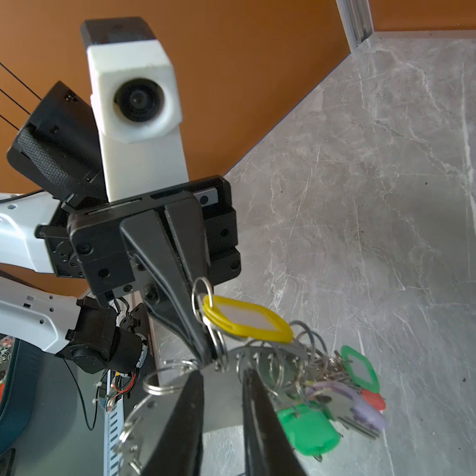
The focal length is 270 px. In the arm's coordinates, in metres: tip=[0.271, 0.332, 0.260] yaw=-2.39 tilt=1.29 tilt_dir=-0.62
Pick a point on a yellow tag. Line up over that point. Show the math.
Yellow tag: at (237, 313)
Spot straight below the gripper: (371, 451)
Offset right in the picture ≈ 0.008 m, ignoring height (the point only appears left of the landing spot because of the viewpoint)
Offset up in the picture ≈ 0.022 m
Picture right, in the arm's axes = (cos(yaw), sin(yaw)) = (cos(-2.39), sin(-2.39)) = (-0.731, -0.683)
Picture up, in the arm's axes = (-sin(yaw), cos(yaw)) = (0.683, -0.731)
Move = offset right × picture right + offset up × picture up = 0.008 × (-0.731, -0.683) + 0.022 × (0.683, -0.731) = (0.009, -0.022) m
New position = tip + move = (0.271, 0.332) + (0.009, -0.022) = (0.280, 0.310) m
Distance to move = √(0.009² + (-0.022)²) = 0.024 m
Lined up to begin with (within 0.02 m)? 0.024 ≥ 0.02, so no
